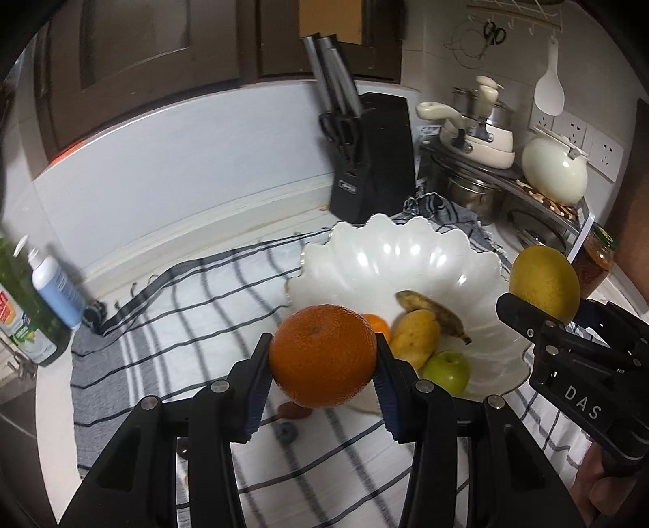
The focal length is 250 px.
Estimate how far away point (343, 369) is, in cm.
8.8
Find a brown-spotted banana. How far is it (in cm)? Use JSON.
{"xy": [435, 308], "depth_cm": 26.5}
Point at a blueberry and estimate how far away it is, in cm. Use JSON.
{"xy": [286, 430], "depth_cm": 19.9}
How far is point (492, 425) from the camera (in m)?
0.051
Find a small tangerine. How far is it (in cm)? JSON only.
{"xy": [381, 324], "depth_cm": 24.5}
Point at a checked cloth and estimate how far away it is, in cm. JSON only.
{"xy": [194, 308], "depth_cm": 31.1}
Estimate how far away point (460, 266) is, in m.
0.315
